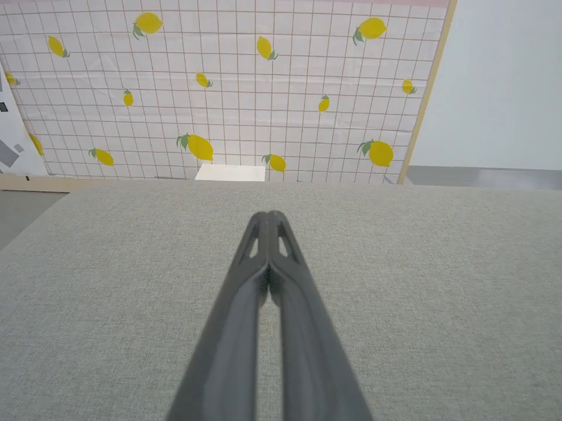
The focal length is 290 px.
- Please identify which of point column 34, row 314 and point column 208, row 235 is nearest the camera. Format: JSON
- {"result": "point column 34, row 314"}
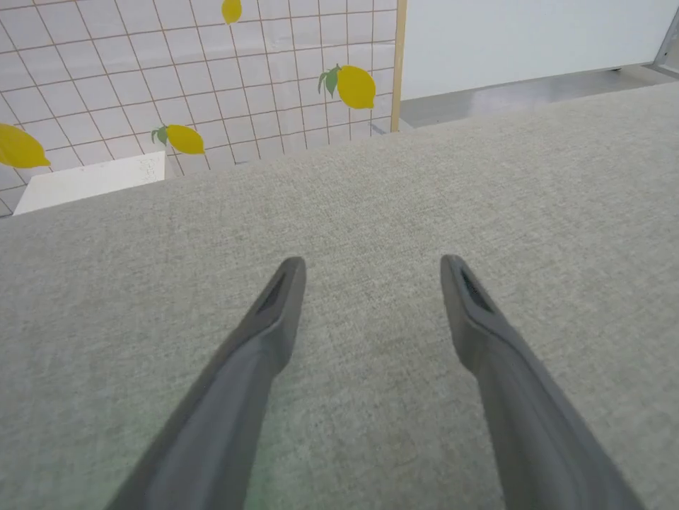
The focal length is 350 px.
- Please identify which of point column 528, row 430 and point column 529, row 23 is nearest the camera. Format: JSON
- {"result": "point column 528, row 430"}
